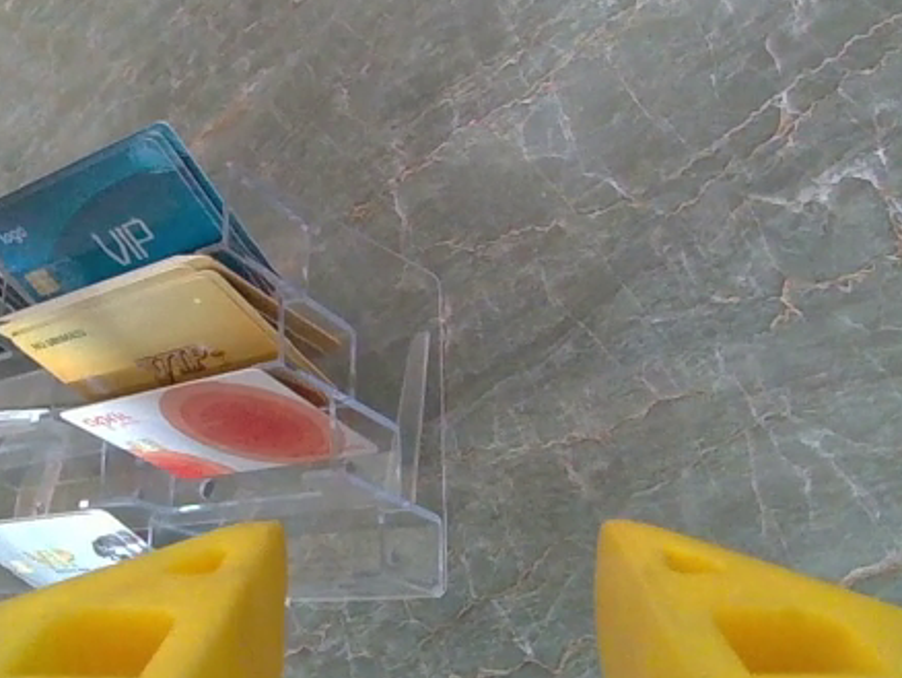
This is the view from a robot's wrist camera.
(1) What depth does the camera see the blue credit card near <118, 211> at (mm)? Leave out the unit.
Solution: 220
(2) How far laterally do the gripper fingers have to travel to be aligned with the blue credit card near <118, 211> (mm)? Leave out the unit. Use signs: + is right.
Solution: -89
